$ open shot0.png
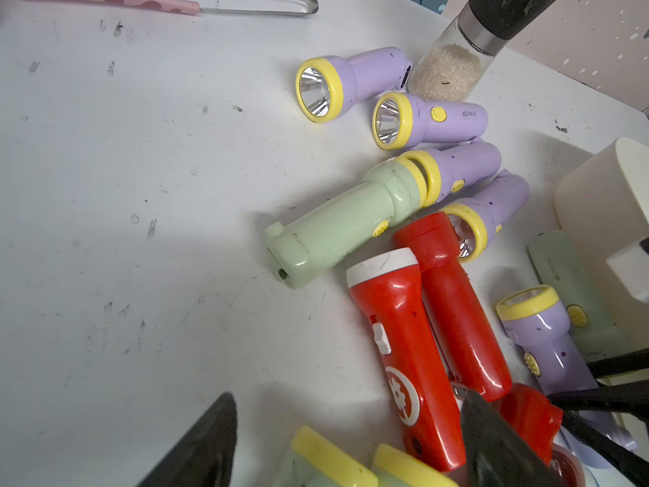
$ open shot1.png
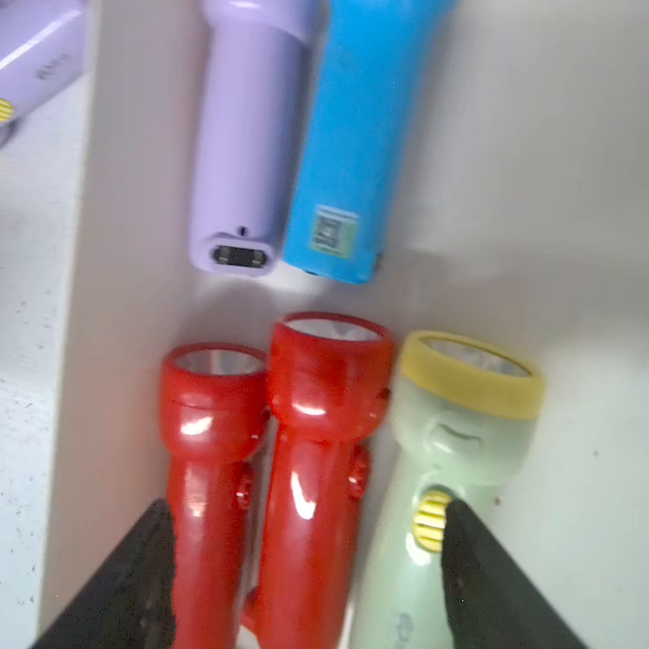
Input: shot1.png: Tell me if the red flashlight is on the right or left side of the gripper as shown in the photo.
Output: left
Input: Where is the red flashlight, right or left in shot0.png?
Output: right
